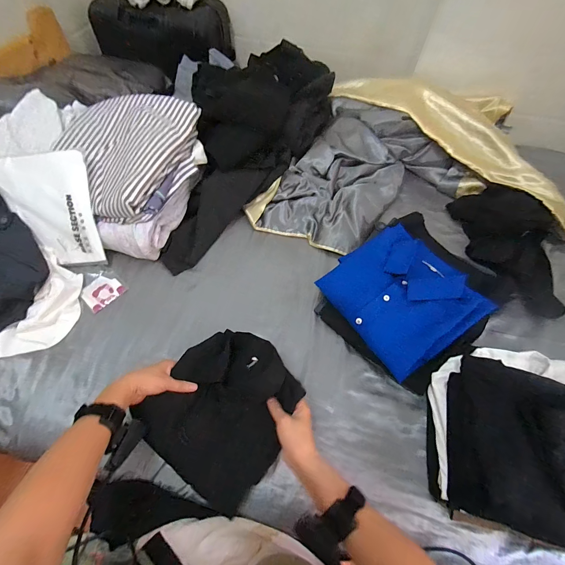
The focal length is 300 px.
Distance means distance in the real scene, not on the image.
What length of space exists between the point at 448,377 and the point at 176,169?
737 mm

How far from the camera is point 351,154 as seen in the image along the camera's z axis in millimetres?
850

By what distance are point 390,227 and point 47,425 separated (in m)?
0.825

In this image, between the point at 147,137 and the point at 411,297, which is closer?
the point at 411,297

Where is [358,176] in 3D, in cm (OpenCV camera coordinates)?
(22.2, -31.0, 87.2)

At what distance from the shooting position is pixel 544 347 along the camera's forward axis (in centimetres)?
64.2

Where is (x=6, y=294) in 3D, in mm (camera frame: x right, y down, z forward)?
(-576, 25, 619)

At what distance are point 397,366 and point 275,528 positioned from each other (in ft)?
1.149

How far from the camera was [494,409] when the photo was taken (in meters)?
0.475

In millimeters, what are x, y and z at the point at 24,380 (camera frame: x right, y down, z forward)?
(-503, 191, 578)

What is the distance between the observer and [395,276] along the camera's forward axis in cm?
65.6

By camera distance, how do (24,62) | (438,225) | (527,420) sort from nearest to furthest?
(527,420)
(438,225)
(24,62)

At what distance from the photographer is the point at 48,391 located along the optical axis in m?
0.569

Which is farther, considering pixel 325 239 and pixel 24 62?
pixel 24 62

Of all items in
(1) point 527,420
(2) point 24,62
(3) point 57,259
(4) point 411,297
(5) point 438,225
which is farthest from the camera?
(2) point 24,62

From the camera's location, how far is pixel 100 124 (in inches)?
28.87

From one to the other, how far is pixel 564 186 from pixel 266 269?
3.929ft

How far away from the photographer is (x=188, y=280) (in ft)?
2.340

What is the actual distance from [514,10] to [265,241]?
3.891ft

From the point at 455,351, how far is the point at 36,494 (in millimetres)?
683

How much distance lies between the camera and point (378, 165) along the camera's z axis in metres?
0.895

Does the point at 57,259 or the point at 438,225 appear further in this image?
the point at 438,225

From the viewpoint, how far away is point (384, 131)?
34.77 inches
